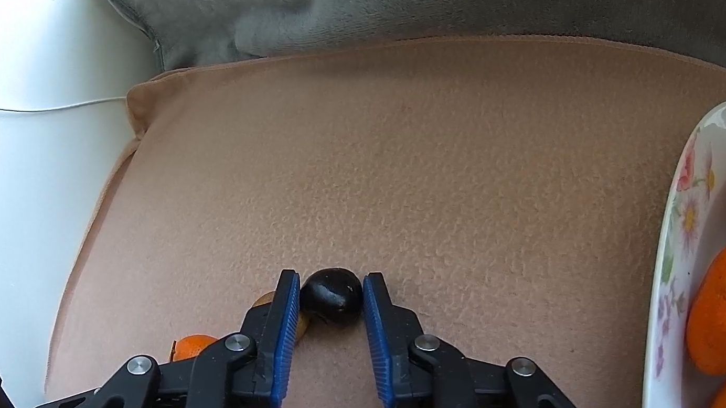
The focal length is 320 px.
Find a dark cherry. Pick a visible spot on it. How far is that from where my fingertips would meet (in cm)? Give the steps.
Where the fingertips would meet: pixel (330, 289), depth: about 12.9 cm
Dark cherry: pixel (332, 293), depth: about 11.9 cm
Ahead = object depth - fingertip depth = 11.9 - 12.9 = -1.0 cm
Right of the fingertips: about 0.1 cm
Down from the fingertips: about -0.1 cm
Distance = sqrt(ahead^2 + right^2 + down^2) = sqrt((-1.0)^2 + 0.1^2 + (-0.1)^2) = 1.0 cm
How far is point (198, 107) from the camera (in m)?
0.281
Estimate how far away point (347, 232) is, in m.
0.146
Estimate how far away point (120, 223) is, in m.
0.269
